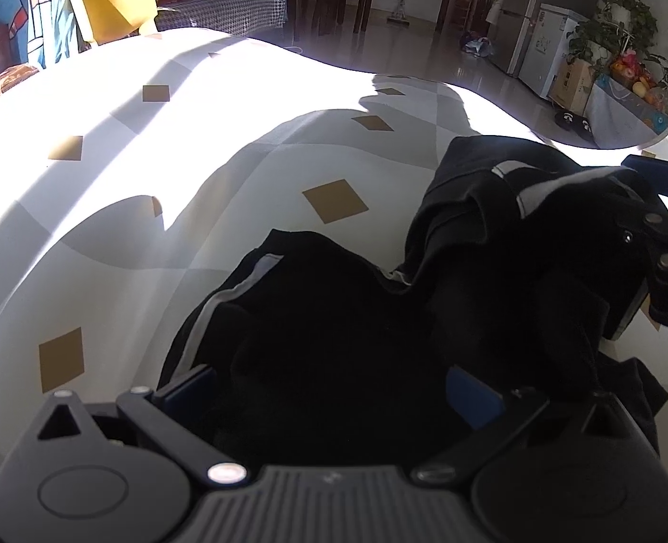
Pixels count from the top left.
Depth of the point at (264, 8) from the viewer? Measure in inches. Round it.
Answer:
About 56 inches
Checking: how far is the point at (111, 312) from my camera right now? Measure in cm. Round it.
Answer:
About 23 centimeters
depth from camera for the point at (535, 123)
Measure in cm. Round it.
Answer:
About 159 centimeters
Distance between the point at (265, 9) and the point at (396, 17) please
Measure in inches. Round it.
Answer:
About 119 inches
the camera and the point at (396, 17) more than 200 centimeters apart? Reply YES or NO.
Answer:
YES
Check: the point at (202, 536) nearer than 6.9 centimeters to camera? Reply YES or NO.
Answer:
YES
